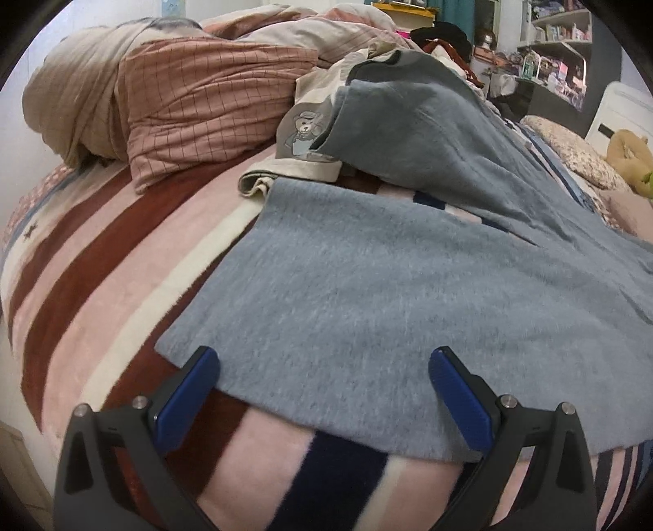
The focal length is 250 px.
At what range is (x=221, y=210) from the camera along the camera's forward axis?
0.188 m

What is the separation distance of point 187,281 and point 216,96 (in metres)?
0.228

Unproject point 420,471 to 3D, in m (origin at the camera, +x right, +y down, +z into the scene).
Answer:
(0.043, 0.087, 0.079)

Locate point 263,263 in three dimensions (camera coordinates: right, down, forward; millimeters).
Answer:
(-37, -7, 150)

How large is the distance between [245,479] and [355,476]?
0.153 ft

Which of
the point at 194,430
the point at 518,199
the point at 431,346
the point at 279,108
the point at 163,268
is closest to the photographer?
the point at 194,430

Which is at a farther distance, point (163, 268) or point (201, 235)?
point (201, 235)

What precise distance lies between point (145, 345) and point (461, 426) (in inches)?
6.26

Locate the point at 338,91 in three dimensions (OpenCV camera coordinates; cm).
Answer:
(1.1, -14.1, 15.5)

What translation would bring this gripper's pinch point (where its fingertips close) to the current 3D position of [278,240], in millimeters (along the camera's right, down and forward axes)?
(-30, -57, 31)

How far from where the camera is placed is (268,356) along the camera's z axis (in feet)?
0.371

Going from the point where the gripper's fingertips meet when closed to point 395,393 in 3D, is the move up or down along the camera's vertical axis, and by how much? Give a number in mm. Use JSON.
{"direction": "down", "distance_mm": 20}

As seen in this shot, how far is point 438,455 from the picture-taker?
0.272ft

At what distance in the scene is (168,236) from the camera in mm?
166

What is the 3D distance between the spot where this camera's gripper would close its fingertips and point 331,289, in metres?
0.028

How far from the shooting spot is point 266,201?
0.568 feet

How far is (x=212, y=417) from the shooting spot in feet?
0.303

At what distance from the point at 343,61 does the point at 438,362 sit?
35.3 centimetres

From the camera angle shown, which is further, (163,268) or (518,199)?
(518,199)

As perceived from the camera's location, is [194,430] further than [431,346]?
No

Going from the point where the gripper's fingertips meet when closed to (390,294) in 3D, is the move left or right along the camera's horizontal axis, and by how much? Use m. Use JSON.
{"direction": "right", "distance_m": 0.037}

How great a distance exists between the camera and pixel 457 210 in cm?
20.8

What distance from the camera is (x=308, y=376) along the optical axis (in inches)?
4.25

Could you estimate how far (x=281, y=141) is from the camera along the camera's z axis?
0.738 feet

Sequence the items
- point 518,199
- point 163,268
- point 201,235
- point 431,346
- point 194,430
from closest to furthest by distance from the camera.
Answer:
point 194,430, point 431,346, point 163,268, point 201,235, point 518,199

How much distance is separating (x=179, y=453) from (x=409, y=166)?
257 millimetres

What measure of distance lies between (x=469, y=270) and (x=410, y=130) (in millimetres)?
126
